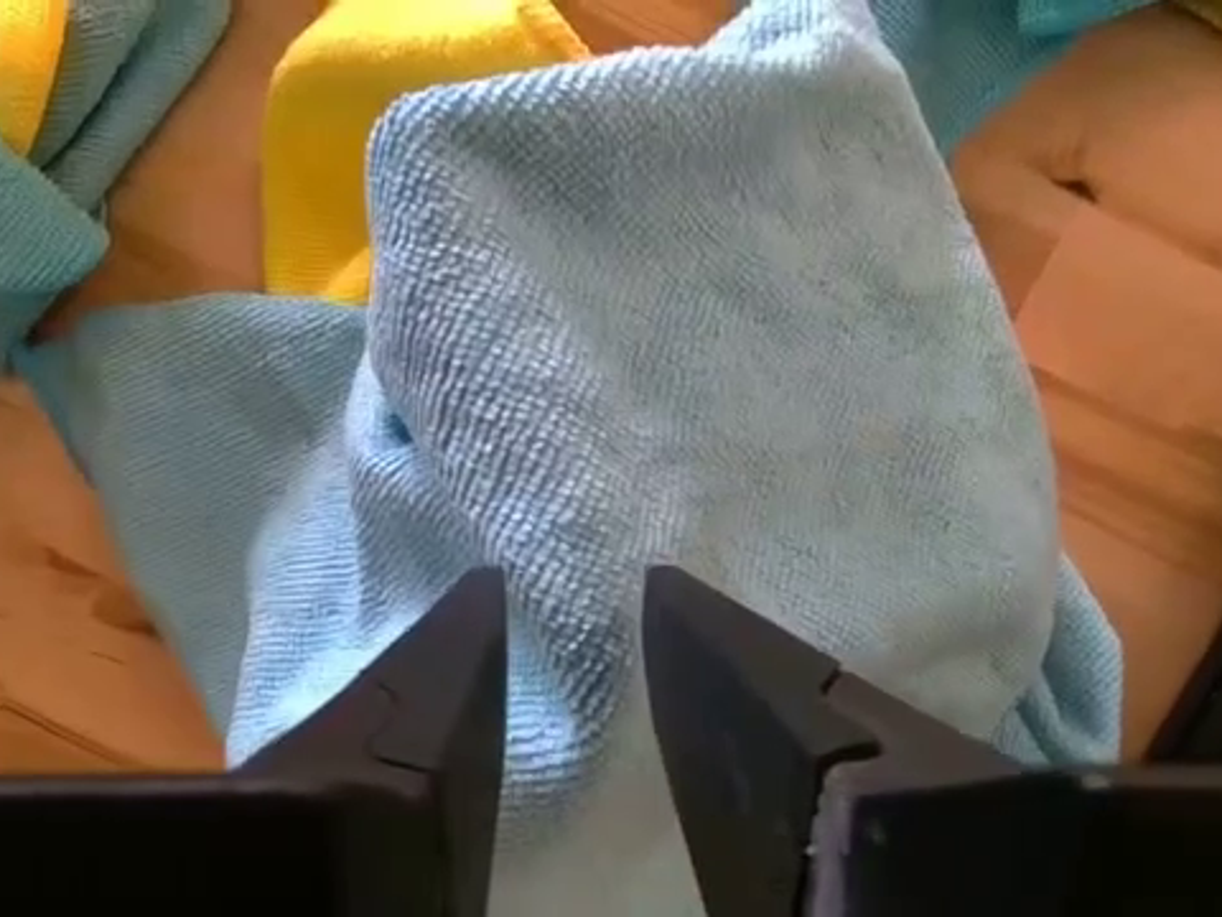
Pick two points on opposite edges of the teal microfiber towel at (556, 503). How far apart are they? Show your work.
Actual span ~ 22.3 cm
Edge pixels: (178, 646), (1011, 332)
Apparent span = sqrt((1011 - 178)**2 + (646 - 332)**2) = 890 px
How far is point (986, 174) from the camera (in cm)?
22.4
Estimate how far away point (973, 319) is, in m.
0.17
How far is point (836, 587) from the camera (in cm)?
14.9
